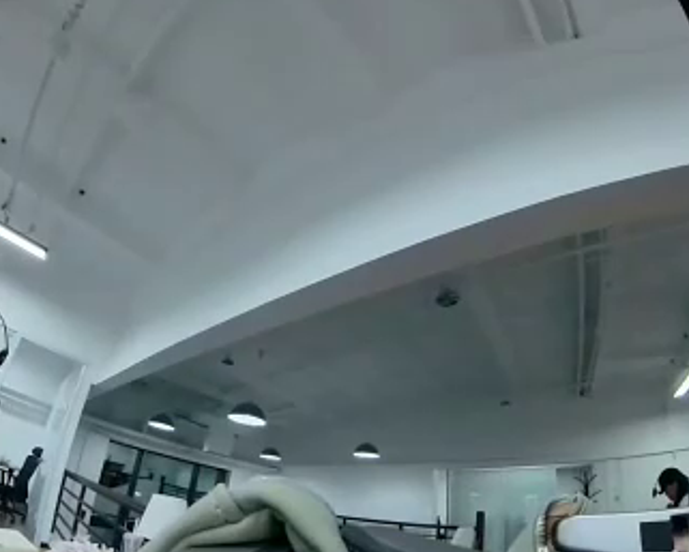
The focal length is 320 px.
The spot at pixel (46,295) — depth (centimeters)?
Around 322.0 centimeters
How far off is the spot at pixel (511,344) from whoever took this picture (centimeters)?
Around 396.2 centimeters
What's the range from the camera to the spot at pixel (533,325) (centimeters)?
Around 362.0 centimeters
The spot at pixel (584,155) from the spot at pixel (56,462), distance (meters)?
Around 5.319 meters
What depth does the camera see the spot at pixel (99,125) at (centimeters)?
Around 251.6 centimeters
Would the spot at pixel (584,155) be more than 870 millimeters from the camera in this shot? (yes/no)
Yes
